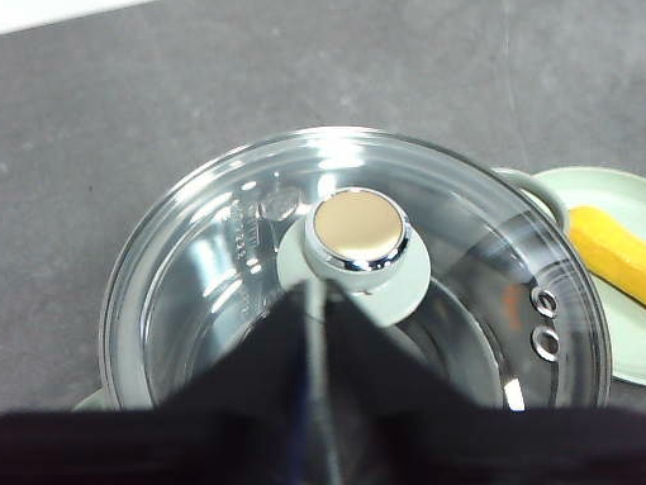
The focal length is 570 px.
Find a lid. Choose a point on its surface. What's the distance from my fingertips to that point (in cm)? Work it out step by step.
Where the fingertips would meet: at (315, 297), depth ≈ 13.3 cm
Lid: at (454, 262), depth ≈ 36.6 cm
Forward = object depth − fingertip depth = 36.6 − 13.3 = 23.3 cm
Right of the fingertips ≈ 8.8 cm
Down from the fingertips ≈ 2.5 cm
Straight-line distance = √(forward² + right² + down²) = √(23.3² + 8.8² + 2.5²) = 25.0 cm
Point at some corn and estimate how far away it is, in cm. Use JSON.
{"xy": [620, 257], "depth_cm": 43.1}
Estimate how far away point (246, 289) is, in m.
0.359
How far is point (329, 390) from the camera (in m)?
0.111
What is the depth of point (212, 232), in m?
0.335
